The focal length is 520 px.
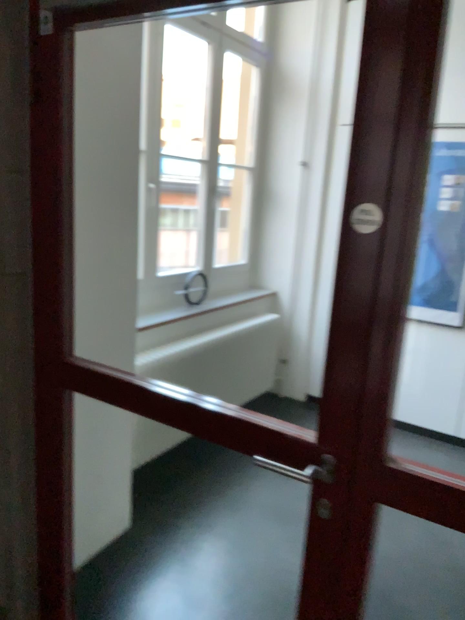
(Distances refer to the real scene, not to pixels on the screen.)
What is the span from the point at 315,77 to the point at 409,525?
9.88 ft

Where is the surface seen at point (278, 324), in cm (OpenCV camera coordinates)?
(38, 17, 420)

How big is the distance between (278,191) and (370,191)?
3.10 metres

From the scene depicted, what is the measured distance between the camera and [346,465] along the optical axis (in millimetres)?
1149

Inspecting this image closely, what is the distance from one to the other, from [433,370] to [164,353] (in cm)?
195

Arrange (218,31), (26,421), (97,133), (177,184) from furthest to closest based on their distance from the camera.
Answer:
1. (177,184)
2. (218,31)
3. (97,133)
4. (26,421)

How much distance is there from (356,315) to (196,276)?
2.60m

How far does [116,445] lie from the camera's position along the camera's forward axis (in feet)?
7.83

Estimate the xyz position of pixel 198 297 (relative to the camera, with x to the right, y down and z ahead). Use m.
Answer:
(-0.23, -0.04, 3.68)

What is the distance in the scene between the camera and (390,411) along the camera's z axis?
1.10 metres

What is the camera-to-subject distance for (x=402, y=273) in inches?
40.0

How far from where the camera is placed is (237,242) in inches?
161

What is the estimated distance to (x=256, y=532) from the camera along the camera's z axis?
101 inches

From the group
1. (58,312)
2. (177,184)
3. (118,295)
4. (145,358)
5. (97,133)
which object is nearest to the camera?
(58,312)

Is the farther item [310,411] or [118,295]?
[310,411]

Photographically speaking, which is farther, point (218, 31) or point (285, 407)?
point (285, 407)

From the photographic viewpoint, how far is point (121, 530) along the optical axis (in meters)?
2.51

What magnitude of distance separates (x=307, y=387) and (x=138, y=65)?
2722 mm

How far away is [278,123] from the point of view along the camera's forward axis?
399 centimetres

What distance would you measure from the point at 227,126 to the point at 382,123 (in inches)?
131

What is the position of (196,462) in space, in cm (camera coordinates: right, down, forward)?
(-21, 96, 313)

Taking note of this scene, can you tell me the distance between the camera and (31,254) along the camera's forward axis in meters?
1.60

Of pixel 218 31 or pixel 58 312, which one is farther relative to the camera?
pixel 218 31
